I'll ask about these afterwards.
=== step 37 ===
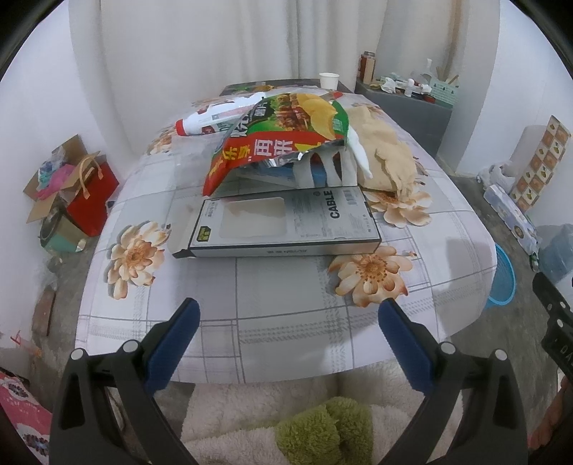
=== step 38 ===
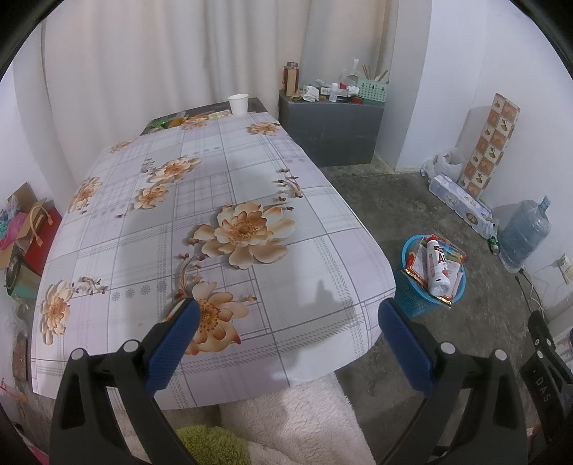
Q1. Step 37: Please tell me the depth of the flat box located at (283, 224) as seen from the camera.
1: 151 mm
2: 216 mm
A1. 2

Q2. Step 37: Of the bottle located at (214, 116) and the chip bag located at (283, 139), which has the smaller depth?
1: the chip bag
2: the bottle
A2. 1

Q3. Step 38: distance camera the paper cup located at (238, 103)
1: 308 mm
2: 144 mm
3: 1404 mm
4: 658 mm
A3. 4

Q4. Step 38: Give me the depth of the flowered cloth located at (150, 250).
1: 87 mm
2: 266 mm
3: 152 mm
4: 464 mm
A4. 2

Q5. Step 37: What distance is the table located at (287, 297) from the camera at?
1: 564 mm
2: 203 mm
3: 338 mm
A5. 2

